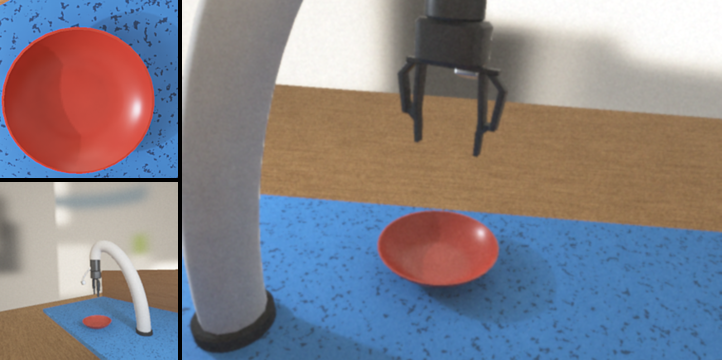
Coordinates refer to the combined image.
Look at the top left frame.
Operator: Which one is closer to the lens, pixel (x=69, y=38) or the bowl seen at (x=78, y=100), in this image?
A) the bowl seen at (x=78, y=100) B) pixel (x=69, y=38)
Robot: B)
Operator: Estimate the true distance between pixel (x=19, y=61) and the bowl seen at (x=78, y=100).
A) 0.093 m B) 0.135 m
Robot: A)
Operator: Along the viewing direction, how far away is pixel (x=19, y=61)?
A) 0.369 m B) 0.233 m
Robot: B)
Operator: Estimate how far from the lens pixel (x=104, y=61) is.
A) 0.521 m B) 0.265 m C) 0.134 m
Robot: B)
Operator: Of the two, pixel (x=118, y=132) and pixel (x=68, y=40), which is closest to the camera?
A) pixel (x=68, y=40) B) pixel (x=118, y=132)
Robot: A)
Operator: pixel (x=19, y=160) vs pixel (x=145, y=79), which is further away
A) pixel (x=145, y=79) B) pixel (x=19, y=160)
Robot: B)
